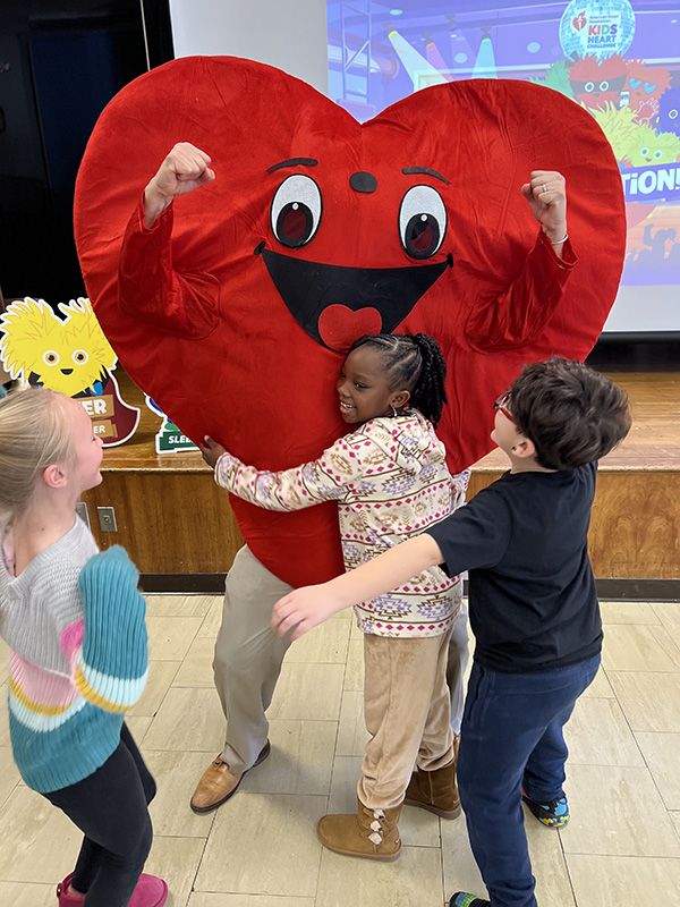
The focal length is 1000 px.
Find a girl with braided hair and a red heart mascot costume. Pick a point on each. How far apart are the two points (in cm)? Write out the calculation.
Girl with braided hair: at (401, 619), depth: about 228.9 cm
Red heart mascot costume: at (330, 284), depth: about 228.5 cm
Gap in the image plane: about 78.7 cm
Depth gap = 228.9 - 228.5 = 0.4 cm
Total distance = sqrt(gap in the image plane^2 + depth gap^2) = sqrt(78.7^2 + 0.4^2) = 78.7 cm
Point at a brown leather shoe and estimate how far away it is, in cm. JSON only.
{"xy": [220, 783], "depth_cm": 269.3}
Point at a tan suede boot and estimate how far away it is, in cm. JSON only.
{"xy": [363, 833], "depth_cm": 250.1}
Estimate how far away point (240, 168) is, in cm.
231.0
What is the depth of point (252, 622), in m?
2.520
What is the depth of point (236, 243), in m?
2.298
